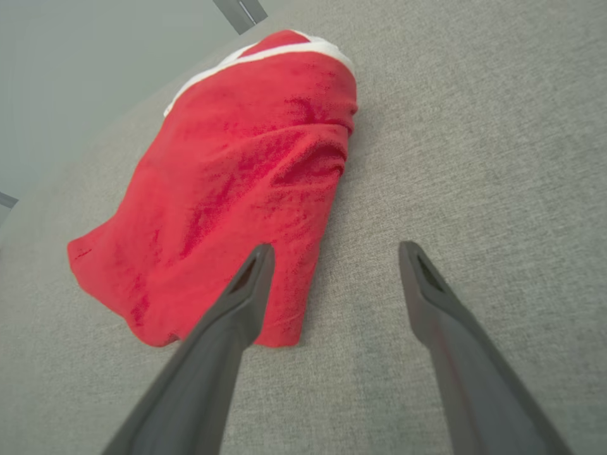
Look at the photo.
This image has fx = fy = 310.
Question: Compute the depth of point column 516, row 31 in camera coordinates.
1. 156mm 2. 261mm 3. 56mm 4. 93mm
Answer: 1

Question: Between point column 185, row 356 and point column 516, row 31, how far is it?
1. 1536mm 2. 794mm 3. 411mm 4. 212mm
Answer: 4

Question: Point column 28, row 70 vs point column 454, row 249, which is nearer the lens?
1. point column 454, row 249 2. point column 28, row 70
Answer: 1

